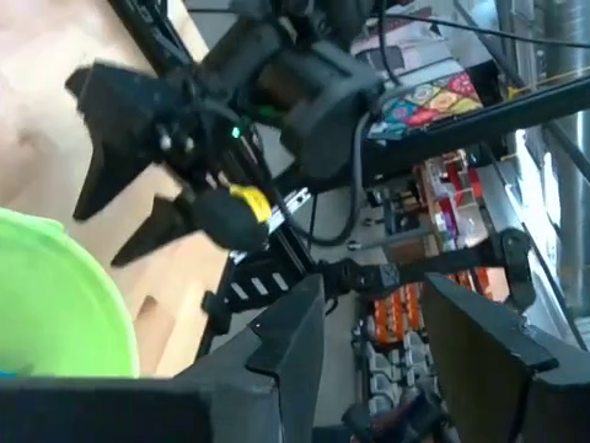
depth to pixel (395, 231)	400.8 cm.
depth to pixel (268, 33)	27.9 cm.
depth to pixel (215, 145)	29.6 cm.
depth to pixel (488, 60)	428.5 cm.
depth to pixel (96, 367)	23.0 cm.
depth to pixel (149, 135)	24.4 cm.
